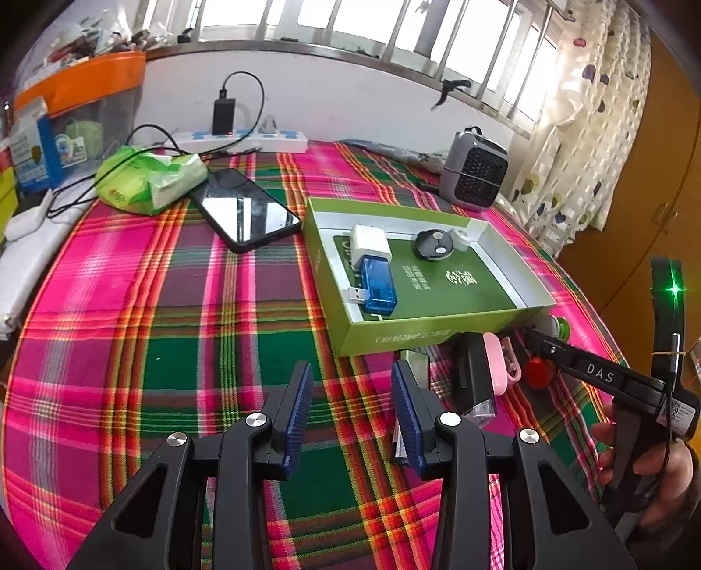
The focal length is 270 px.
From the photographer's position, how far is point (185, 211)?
23.3cm

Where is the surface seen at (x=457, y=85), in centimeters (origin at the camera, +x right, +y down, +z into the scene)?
(26.4, -51.9, 46.8)

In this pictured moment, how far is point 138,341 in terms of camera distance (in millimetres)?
134

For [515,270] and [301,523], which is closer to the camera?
[301,523]

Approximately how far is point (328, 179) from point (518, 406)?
1.112ft

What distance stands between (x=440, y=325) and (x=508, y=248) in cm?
19.6

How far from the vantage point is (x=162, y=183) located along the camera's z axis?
0.20 metres

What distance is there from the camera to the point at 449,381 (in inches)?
6.87

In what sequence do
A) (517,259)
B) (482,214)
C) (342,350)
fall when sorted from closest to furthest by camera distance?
1. (342,350)
2. (517,259)
3. (482,214)

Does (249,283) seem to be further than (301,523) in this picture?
Yes

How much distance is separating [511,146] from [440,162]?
35.5 centimetres

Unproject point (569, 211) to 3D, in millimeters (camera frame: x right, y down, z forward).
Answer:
(794, -311, 697)

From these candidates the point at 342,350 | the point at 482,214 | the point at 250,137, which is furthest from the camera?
the point at 482,214

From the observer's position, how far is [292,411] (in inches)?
3.23

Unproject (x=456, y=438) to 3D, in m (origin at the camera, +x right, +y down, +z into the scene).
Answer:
(0.031, 0.041, 0.067)

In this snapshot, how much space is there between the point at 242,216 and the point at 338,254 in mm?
99

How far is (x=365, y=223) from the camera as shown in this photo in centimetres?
26.8

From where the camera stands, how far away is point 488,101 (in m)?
0.56

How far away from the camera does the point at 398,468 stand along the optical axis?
12.6 centimetres

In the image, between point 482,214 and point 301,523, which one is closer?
point 301,523

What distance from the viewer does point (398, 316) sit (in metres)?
0.20

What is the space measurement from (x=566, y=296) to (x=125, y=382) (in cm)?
52.4

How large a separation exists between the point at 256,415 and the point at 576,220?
44.28 inches
